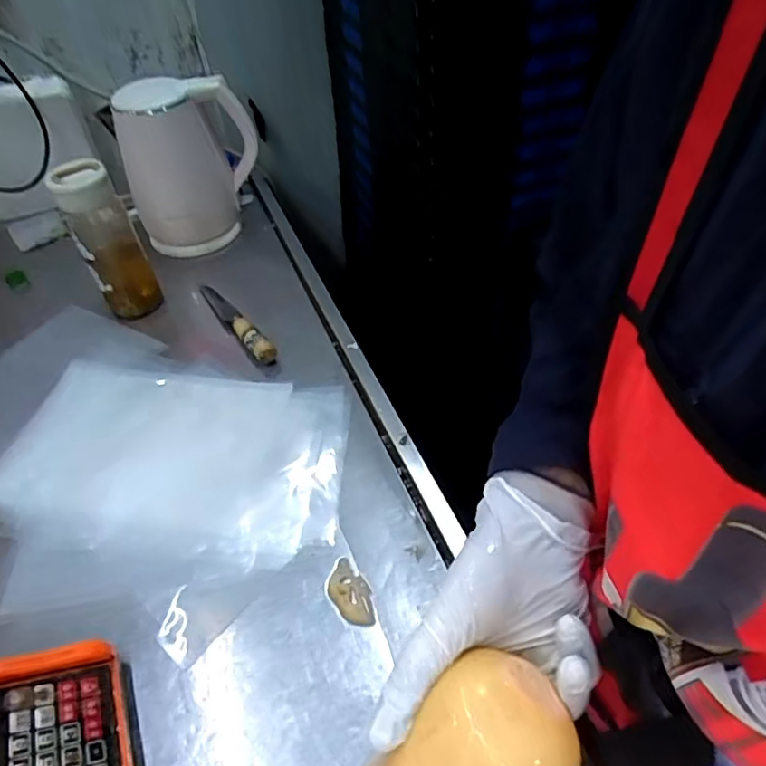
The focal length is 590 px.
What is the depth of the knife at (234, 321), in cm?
78.8
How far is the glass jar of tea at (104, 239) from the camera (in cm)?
77.5
